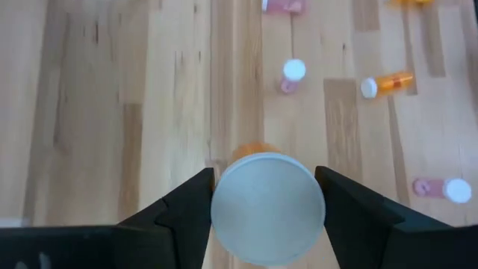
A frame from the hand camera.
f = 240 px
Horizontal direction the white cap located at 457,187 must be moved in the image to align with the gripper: left.
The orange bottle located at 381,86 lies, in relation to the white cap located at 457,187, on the left side of it in the image.
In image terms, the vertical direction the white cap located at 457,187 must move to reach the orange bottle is up.
